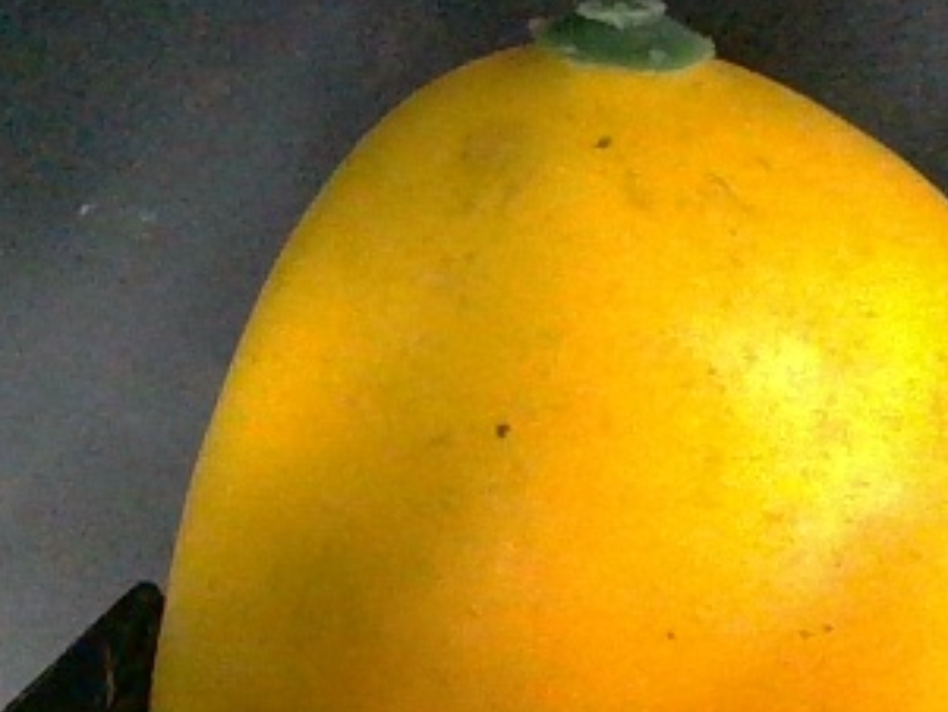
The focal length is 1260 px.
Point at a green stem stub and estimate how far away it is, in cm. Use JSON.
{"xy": [622, 33], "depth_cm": 7.8}
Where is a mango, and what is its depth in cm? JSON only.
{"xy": [631, 590], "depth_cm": 6.6}
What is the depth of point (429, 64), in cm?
10.9
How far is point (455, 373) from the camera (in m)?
0.068
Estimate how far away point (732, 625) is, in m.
0.066
